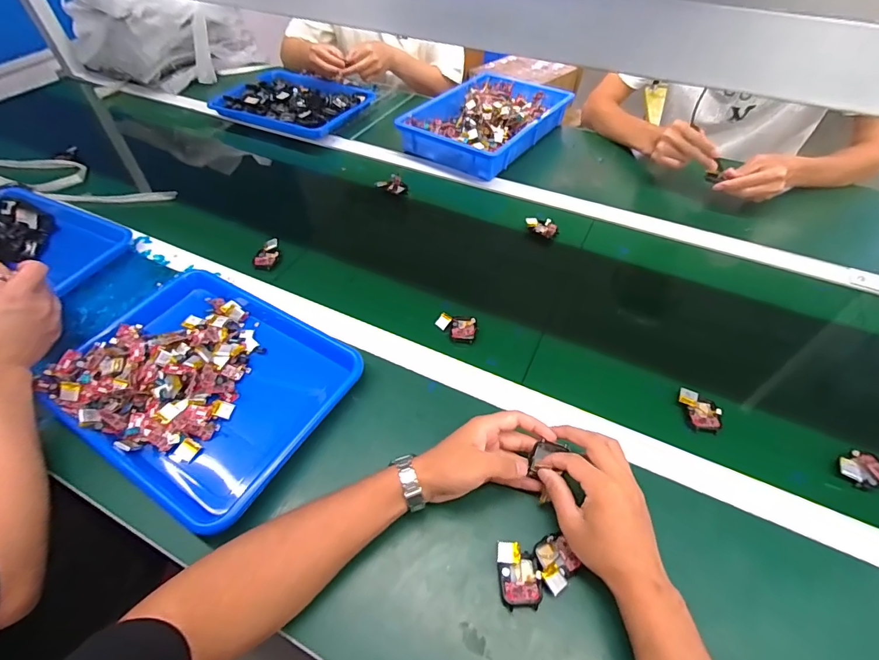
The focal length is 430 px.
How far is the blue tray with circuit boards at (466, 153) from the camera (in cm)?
95.8
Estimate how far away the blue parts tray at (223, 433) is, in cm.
54.8
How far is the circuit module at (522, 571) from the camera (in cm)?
40.6
